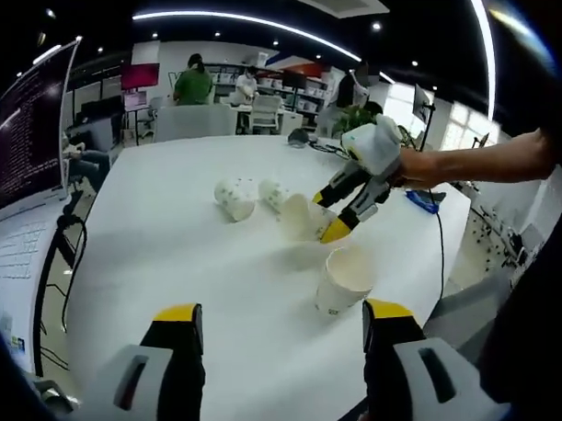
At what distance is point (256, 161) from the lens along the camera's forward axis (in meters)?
0.769

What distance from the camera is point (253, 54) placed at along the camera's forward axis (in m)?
3.876

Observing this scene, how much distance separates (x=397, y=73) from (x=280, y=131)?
14.076ft

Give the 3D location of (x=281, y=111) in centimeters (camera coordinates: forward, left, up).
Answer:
(305.2, -0.1, 170.4)

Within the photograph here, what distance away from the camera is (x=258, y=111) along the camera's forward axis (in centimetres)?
273.8

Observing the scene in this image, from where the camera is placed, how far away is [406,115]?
4.312m

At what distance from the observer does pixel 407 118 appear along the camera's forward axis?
4286 mm

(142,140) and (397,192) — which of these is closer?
(397,192)

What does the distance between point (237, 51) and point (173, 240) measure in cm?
531.6

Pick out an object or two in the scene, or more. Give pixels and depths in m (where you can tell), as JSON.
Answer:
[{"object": "large monitor", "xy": [28, 131]}, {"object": "white round desk", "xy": [193, 269], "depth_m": 0.305}]

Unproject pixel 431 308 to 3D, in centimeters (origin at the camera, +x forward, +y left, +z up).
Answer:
(28.3, -32.5, -20.9)

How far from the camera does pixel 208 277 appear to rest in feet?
0.981

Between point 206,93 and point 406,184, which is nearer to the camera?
point 406,184

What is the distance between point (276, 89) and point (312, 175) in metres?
4.875

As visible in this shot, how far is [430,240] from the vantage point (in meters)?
0.495

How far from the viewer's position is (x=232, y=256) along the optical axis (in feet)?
1.134

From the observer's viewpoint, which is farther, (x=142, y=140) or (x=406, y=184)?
(x=142, y=140)

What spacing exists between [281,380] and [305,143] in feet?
3.532
